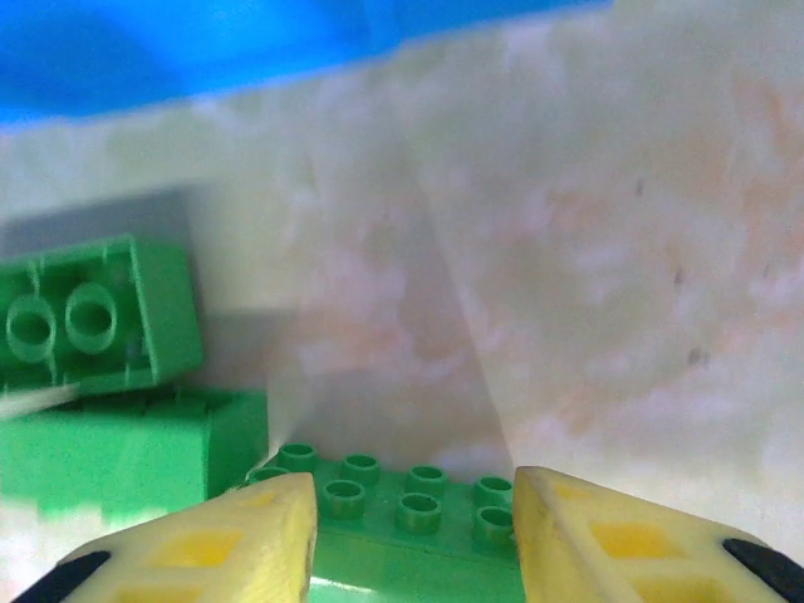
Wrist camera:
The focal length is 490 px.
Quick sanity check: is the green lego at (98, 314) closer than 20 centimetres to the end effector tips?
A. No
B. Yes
B
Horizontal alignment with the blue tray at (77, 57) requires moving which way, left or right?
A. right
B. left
B
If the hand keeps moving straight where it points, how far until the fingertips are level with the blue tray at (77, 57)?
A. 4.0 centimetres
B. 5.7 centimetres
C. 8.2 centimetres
B
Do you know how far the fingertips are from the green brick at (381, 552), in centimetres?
1.2 centimetres
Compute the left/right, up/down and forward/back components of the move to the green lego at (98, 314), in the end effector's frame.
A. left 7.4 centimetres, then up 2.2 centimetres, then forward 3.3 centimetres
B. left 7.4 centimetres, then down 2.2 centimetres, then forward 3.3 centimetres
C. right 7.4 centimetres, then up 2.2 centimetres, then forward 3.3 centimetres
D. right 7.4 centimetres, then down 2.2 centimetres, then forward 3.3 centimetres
A
